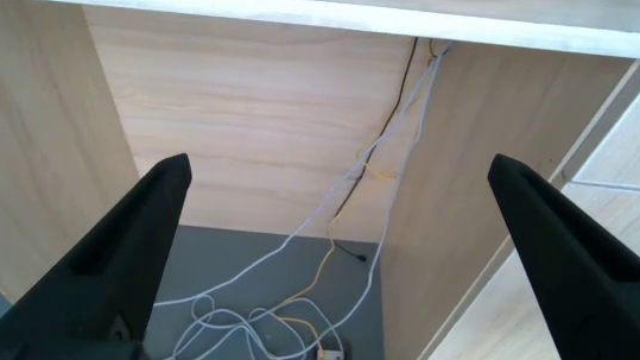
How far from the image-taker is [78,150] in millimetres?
858

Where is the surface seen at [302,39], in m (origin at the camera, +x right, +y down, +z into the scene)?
(-0.038, -0.295, 0.831)

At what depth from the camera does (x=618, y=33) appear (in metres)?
0.252

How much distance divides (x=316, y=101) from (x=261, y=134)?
0.177 meters

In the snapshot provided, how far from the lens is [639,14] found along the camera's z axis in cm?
27.8

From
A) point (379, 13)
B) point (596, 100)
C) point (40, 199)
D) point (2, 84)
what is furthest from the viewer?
point (40, 199)

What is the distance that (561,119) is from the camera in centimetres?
38.8

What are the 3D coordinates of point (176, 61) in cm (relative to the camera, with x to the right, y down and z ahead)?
(-32.5, -26.7, 88.3)

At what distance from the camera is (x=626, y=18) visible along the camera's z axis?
26.9 cm

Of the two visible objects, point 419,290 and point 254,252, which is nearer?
point 419,290

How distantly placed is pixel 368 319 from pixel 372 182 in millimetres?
389

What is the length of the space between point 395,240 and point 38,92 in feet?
2.816

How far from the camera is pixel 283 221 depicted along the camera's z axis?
1246mm

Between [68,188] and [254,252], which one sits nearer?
[68,188]

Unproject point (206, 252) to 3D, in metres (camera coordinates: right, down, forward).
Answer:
(-0.363, 0.231, 1.245)

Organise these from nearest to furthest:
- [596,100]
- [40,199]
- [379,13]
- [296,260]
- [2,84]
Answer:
[379,13], [596,100], [2,84], [40,199], [296,260]

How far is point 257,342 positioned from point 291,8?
998 millimetres

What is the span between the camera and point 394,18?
24.6 cm

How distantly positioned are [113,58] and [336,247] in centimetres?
81.2

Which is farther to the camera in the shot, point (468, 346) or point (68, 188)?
point (68, 188)

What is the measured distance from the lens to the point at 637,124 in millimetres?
323

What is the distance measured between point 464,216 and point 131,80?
0.799 meters

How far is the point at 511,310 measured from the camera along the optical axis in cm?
56.0
